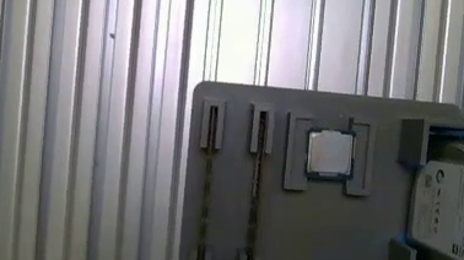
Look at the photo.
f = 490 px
> Which is it in the photo: is the small square silver chip to the left or to the right of the ram?
right
> Looking at the picture, would you say the small square silver chip is left or right of the like strip?
right
> Does the small square silver chip measure over 60mm across? Yes or no?
no
> The direction from the like strip to the small square silver chip in the image: down or up?
up
